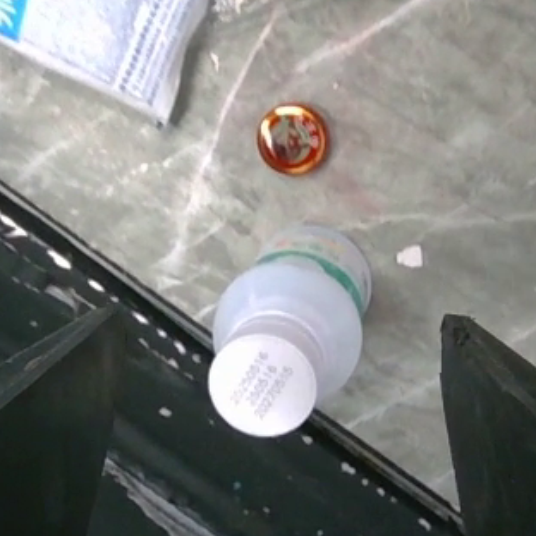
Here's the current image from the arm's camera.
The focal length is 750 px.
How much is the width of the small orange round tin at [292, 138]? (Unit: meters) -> about 0.026 meters
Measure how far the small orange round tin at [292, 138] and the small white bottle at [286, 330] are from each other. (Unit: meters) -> about 0.094 meters
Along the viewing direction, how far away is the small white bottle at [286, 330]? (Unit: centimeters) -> about 19.7 centimeters
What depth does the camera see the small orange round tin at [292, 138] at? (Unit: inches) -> about 10.6 inches
